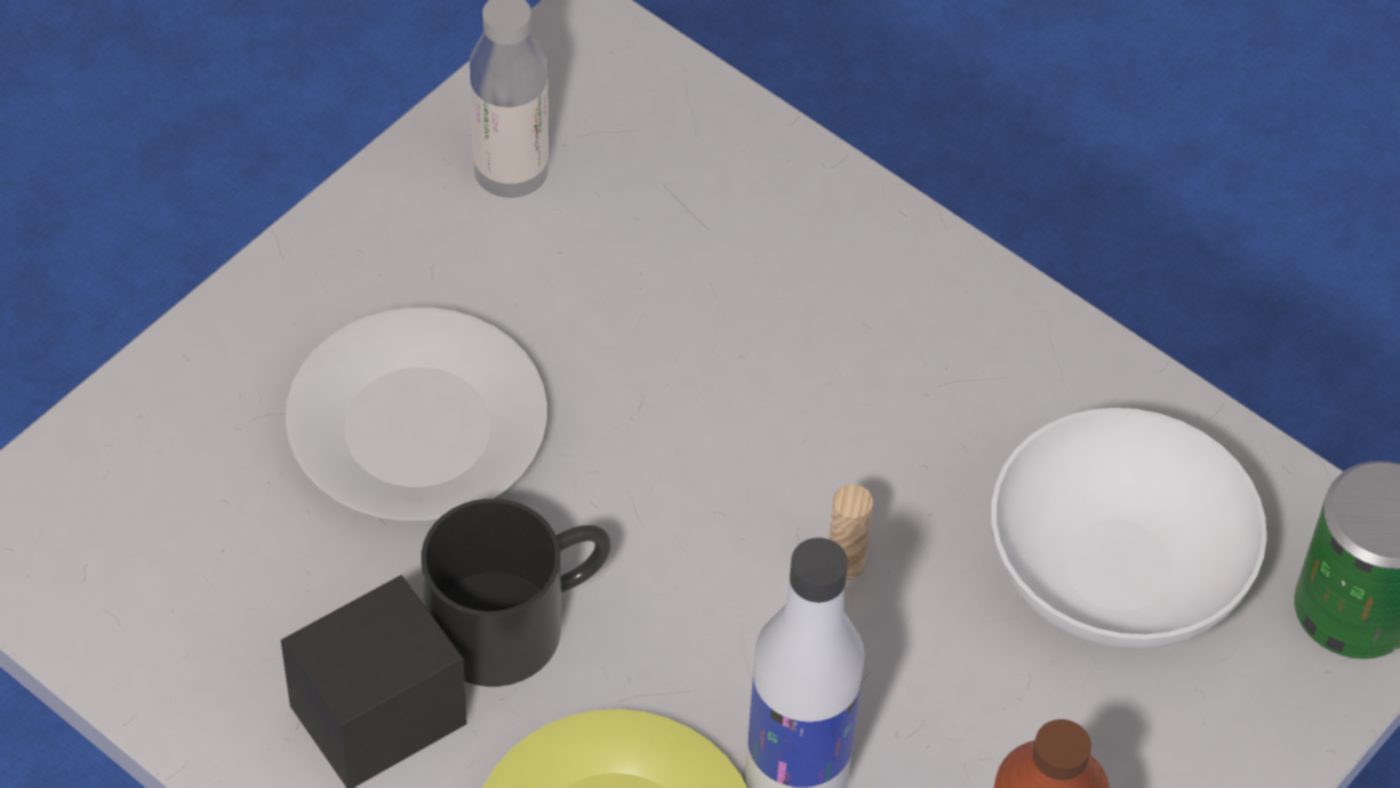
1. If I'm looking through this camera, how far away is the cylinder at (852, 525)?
1.98 m
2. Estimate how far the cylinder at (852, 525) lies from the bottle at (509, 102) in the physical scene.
0.36 m
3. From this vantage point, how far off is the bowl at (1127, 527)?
2.05 m
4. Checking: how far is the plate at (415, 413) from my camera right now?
2.08 m
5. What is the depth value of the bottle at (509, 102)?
2.11 m
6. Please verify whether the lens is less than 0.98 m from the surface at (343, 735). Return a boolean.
false
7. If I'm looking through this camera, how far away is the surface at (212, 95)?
3.25 m
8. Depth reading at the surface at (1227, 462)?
2.02 m
